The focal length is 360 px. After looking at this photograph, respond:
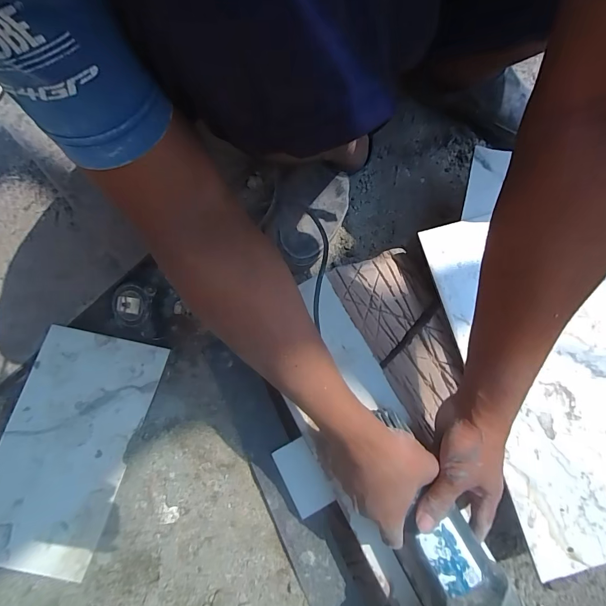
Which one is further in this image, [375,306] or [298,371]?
[375,306]

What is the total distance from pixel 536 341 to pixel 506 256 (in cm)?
7.1

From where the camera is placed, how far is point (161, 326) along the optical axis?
546 mm

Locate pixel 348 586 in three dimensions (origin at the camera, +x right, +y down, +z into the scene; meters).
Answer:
(0.059, 0.363, 0.460)

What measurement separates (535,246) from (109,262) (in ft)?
1.754

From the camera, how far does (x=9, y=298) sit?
1.772 feet

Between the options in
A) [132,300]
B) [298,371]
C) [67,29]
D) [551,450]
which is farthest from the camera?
[132,300]

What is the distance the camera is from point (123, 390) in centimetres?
49.5

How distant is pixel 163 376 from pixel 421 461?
0.352 metres

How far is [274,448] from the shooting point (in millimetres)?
479

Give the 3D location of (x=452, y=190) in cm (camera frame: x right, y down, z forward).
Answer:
(24.2, -18.1, 57.4)

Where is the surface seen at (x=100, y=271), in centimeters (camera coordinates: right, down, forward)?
(-29.6, -4.7, 53.6)

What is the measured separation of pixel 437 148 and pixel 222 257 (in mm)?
469

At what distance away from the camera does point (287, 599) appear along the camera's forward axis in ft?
1.511

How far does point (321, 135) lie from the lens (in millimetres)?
173

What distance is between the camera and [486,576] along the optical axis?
1.046 feet

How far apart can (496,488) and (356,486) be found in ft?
0.415

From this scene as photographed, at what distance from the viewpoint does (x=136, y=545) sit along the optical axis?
0.477 metres

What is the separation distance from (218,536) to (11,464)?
0.276m

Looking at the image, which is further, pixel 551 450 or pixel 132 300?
pixel 132 300

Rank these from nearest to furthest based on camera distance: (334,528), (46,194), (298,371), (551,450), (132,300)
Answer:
(298,371) < (551,450) < (334,528) < (132,300) < (46,194)

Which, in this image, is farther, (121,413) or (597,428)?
(121,413)

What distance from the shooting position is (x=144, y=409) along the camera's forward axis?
0.489m
